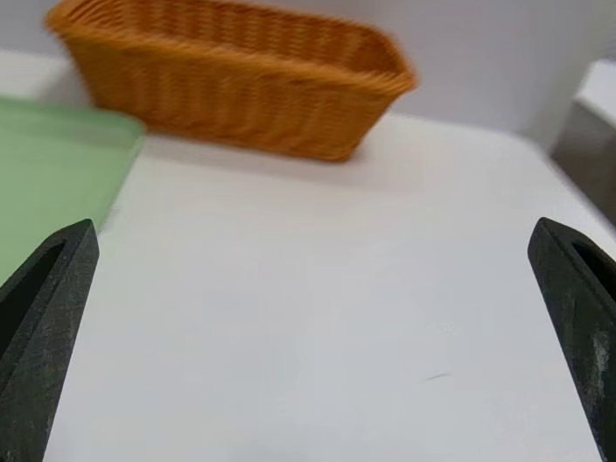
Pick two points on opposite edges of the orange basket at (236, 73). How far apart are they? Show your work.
True span ~ 25.5 cm
Edge pixels: (63, 42), (393, 100)
Span in pixels = sqrt((393 - 63)**2 + (100 - 42)**2) = 335 px
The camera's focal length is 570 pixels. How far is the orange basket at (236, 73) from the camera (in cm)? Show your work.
Distance from the camera = focal length * true span / span in pixels = 570 * 25.5 / 335 = 43.4 cm
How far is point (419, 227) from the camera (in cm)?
42.9
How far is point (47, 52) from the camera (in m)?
0.610
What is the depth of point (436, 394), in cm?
28.9
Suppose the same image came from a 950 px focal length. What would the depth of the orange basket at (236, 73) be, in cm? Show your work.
Distance from the camera = focal length * true span / span in pixels = 950 * 25.5 / 335 = 72.3 cm
